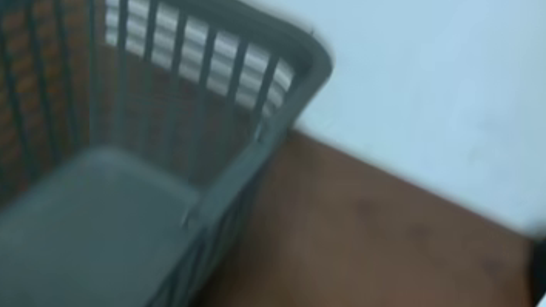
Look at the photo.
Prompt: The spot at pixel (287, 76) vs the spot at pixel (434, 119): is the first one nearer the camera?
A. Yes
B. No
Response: A

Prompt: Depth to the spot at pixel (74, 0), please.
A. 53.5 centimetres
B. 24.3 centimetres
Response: A

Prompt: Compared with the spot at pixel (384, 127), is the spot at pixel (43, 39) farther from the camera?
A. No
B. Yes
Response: A

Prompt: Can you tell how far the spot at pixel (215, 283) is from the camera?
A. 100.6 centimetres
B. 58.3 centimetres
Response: B

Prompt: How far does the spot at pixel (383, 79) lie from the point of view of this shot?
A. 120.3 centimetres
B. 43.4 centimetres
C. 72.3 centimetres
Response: C

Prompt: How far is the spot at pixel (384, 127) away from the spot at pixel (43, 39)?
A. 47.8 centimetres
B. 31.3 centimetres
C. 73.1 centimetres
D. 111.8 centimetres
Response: A

